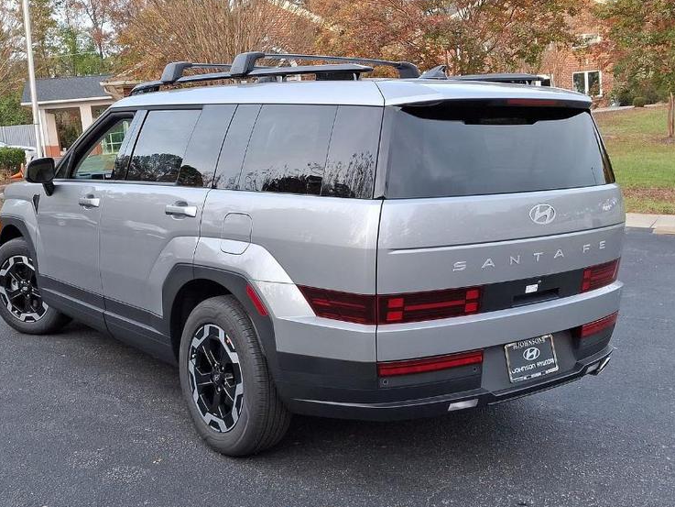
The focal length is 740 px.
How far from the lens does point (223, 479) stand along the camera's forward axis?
3535mm

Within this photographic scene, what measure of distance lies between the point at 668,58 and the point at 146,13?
10639mm

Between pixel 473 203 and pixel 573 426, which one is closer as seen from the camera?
pixel 473 203

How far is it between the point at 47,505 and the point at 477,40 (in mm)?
14607

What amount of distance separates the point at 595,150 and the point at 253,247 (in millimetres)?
1839

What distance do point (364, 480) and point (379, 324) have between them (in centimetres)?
90

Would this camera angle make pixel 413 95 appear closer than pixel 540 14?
Yes

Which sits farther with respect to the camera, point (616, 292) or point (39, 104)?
point (39, 104)

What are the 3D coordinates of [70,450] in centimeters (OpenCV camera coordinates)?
(-140, 103, 382)

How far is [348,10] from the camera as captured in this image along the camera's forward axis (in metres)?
15.4

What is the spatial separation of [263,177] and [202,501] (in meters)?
1.54

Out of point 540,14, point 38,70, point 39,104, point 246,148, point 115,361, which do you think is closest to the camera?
point 246,148

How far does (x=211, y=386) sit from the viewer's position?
3867mm

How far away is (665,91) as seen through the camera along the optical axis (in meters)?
14.4

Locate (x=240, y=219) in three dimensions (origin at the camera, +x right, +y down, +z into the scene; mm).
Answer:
(-472, -164, 3581)

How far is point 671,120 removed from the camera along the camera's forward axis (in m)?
25.2

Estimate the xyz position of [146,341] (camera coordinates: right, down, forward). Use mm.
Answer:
(-1125, 517, 4313)

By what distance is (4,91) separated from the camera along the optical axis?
21.7m

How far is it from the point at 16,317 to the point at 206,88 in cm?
290

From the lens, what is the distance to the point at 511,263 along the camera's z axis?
130 inches

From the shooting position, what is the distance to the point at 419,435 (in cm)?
404

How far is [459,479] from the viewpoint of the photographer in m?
3.54

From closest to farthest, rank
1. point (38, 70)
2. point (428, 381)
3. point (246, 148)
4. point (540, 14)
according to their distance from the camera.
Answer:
point (428, 381) < point (246, 148) < point (540, 14) < point (38, 70)
